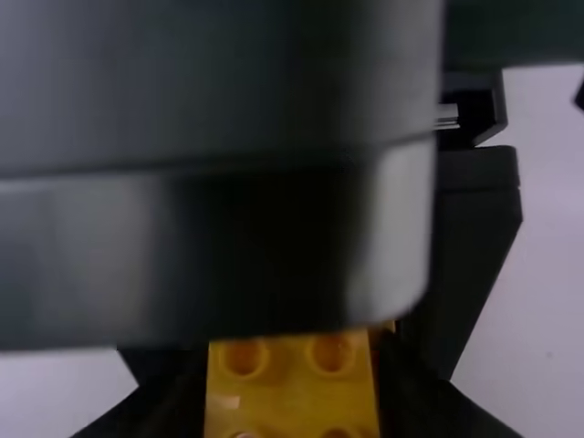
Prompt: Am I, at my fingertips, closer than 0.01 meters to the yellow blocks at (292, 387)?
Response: no

